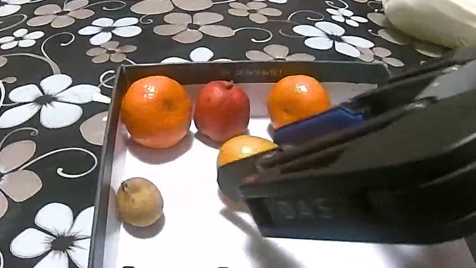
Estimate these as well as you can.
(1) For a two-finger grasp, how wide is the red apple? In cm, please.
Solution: 3.3 centimetres
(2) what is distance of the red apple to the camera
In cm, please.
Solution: 24.4 centimetres
